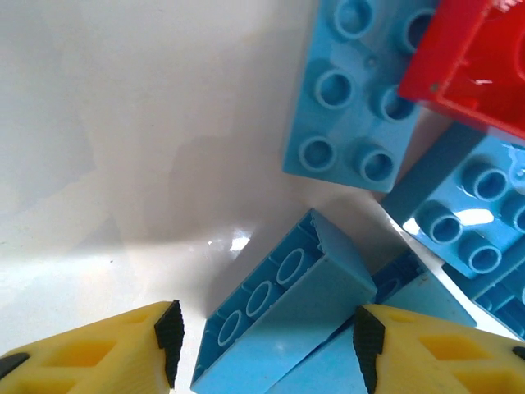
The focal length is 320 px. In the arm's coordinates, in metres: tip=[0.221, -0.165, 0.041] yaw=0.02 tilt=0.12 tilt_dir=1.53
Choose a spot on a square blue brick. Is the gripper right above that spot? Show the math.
Square blue brick: pixel (349, 98)
Going straight down, the gripper lands at: (268, 316)
Error right in the image ≈ 0.020 m
Error up in the image ≈ 0.060 m
Image right, in the arm's axes = (cos(yaw), sin(yaw)) = (cos(0.02), sin(0.02)) = (1.000, 0.020)
Image up, in the arm's axes = (-sin(yaw), cos(yaw)) = (-0.020, 1.000)
Move = error right * image right + error up * image up = 0.020 * (1.000, 0.020) + 0.060 * (-0.020, 1.000) = (0.019, 0.060) m
New position = tip + move = (0.221, -0.165) + (0.019, 0.060) = (0.240, -0.105) m
Length of the move = sqrt(0.019^2 + 0.060^2) = 0.063 m
Lined up (within 0.02 m)? 0.063 >= 0.02, so no
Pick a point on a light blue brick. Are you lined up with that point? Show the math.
Light blue brick: pixel (287, 320)
Going straight down, the gripper lands at: (268, 316)
Error right in the image ≈ 0.006 m
Error up in the image ≈ 0.002 m
Image right, in the arm's axes = (cos(yaw), sin(yaw)) = (cos(0.02), sin(0.02)) = (1.000, 0.020)
Image up, in the arm's axes = (-sin(yaw), cos(yaw)) = (-0.020, 1.000)
Move = error right * image right + error up * image up = 0.006 * (1.000, 0.020) + 0.002 * (-0.020, 1.000) = (0.006, 0.002) m
New position = tip + move = (0.221, -0.165) + (0.006, 0.002) = (0.227, -0.163) m
Length of the move = sqrt(0.006^2 + 0.002^2) = 0.006 m
Lined up (within 0.02 m)? 0.006 < 0.02, so yes
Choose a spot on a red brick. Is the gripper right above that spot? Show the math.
Red brick: pixel (476, 57)
Going straight down, the gripper lands at: (268, 316)
Error right in the image ≈ 0.038 m
Error up in the image ≈ 0.067 m
Image right, in the arm's axes = (cos(yaw), sin(yaw)) = (cos(0.02), sin(0.02)) = (1.000, 0.020)
Image up, in the arm's axes = (-sin(yaw), cos(yaw)) = (-0.020, 1.000)
Move = error right * image right + error up * image up = 0.038 * (1.000, 0.020) + 0.067 * (-0.020, 1.000) = (0.037, 0.068) m
New position = tip + move = (0.221, -0.165) + (0.037, 0.068) = (0.258, -0.097) m
Length of the move = sqrt(0.037^2 + 0.068^2) = 0.077 m
Lined up (within 0.02 m)? 0.077 >= 0.02, so no
